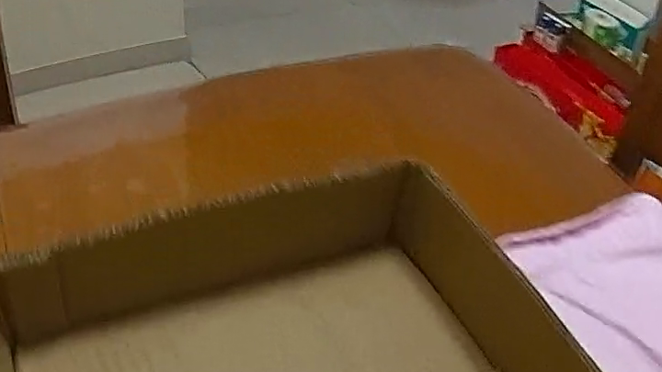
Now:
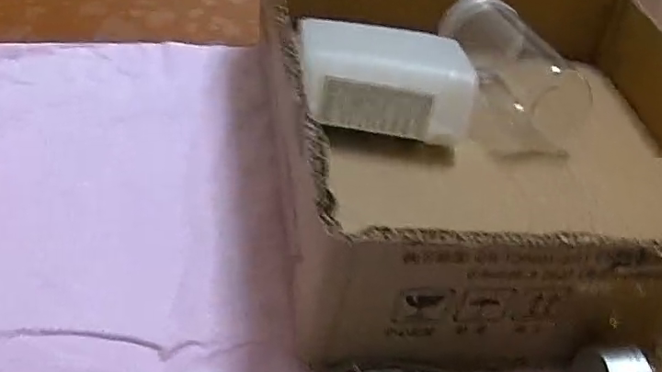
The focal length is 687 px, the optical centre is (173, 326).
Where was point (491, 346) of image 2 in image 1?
out of view
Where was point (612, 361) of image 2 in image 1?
out of view
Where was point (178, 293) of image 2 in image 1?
out of view
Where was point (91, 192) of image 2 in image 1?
out of view
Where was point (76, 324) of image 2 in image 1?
out of view
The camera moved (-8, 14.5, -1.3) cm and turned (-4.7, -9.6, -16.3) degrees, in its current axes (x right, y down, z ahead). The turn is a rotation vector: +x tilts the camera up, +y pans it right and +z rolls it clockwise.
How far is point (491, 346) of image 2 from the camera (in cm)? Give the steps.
Match in image 1: out of view, so can't triangulate
Depth ≈ 24.1 cm
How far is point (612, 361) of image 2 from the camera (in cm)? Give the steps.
Match in image 1: out of view, so can't triangulate
Depth ≈ 21.4 cm
